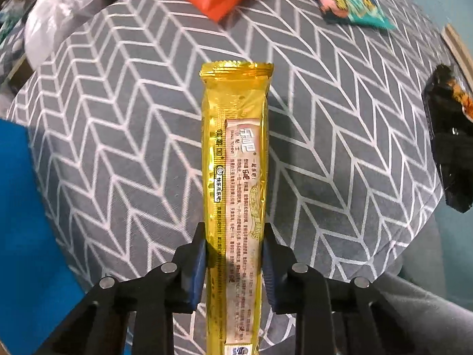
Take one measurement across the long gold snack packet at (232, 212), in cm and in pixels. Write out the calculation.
Actual span ≈ 2.7 cm
Endpoints: (204, 211), (264, 214)
Span in the image = √((264 − 204)² + (214 − 211)²) = 60 px
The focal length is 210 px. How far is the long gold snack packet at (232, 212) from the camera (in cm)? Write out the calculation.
Depth = focal length × actual span / span in the image = 210 × 2.7 / 60 = 9.4 cm
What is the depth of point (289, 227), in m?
0.14
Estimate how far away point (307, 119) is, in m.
0.14
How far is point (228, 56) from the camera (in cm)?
14.4
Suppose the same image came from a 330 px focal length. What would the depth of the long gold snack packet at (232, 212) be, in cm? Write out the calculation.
Depth = focal length × actual span / span in the image = 330 × 2.7 / 60 = 14.9 cm
